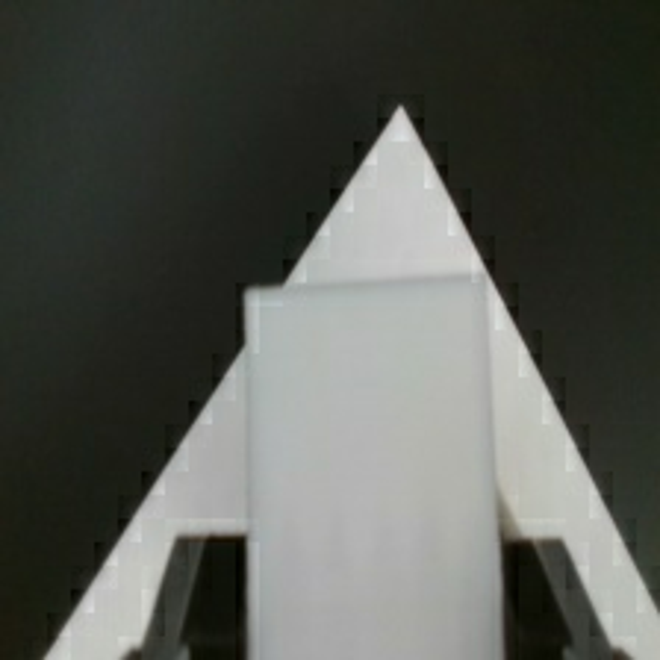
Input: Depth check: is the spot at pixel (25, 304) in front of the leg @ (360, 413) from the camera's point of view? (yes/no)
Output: no
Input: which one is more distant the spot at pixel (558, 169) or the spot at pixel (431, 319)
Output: spot at pixel (558, 169)
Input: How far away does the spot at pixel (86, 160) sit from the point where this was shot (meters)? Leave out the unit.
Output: 0.156
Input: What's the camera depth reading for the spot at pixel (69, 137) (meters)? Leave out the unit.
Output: 0.156
